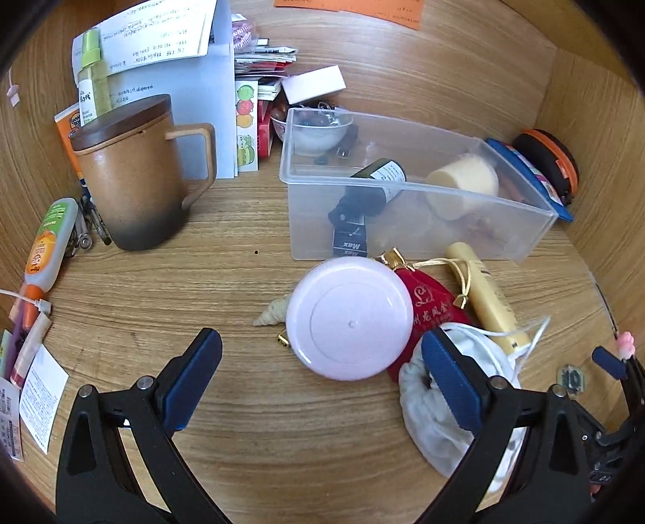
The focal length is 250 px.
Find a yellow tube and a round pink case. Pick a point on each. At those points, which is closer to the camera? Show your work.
Yellow tube: at (486, 296), depth: about 14.0 cm
Round pink case: at (350, 319), depth: about 10.9 cm
Depths: 10.9 < 14.0
Closer to the camera: round pink case
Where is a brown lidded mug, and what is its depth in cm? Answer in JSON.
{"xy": [137, 177], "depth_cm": 12.9}
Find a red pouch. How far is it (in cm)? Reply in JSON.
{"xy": [433, 304], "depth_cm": 14.8}
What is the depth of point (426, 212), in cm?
15.5
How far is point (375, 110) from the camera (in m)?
0.330
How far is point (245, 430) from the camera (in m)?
0.105
